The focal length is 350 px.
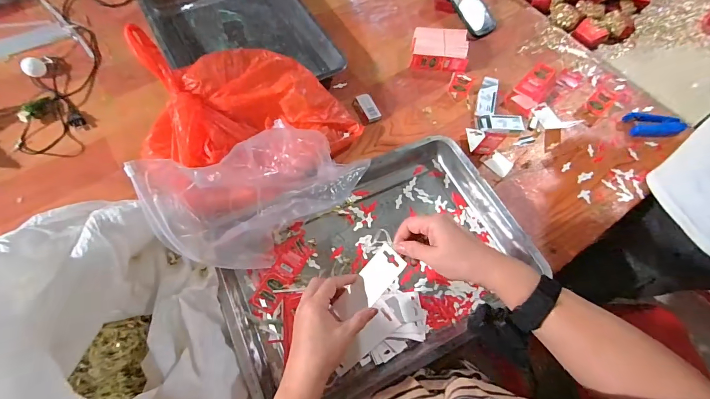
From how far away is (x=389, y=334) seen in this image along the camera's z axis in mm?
534

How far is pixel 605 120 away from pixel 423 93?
402 millimetres

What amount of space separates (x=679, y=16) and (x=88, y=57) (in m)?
1.54

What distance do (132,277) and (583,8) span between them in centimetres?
118.8

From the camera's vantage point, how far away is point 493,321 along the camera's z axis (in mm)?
380

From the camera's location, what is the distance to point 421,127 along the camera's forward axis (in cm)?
73.3

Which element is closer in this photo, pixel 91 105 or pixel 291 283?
pixel 291 283

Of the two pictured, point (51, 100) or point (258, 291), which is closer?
point (258, 291)

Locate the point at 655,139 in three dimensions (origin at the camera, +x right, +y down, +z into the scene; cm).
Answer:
(64.5, -12.9, 74.2)

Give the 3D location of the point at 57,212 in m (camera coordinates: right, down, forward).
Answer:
(-0.429, 0.019, 0.498)

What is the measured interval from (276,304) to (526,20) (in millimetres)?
942

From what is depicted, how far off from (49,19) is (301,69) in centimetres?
65.1

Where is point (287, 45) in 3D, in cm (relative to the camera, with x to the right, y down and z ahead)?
(-16.1, -37.0, 82.8)

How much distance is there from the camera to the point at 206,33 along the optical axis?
0.84 metres

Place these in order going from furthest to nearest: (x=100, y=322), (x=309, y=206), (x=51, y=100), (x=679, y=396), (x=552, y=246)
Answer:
(x=51, y=100) → (x=552, y=246) → (x=309, y=206) → (x=100, y=322) → (x=679, y=396)

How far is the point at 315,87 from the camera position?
0.66 metres

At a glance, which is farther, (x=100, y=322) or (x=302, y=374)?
(x=100, y=322)

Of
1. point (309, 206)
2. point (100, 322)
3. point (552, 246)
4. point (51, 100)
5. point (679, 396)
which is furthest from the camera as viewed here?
point (51, 100)

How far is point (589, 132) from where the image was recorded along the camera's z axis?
0.74m

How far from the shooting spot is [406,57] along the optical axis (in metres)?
0.82

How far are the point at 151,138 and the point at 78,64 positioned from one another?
1.211 ft

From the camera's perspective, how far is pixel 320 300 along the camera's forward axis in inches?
15.76

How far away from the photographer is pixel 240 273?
1.897 ft
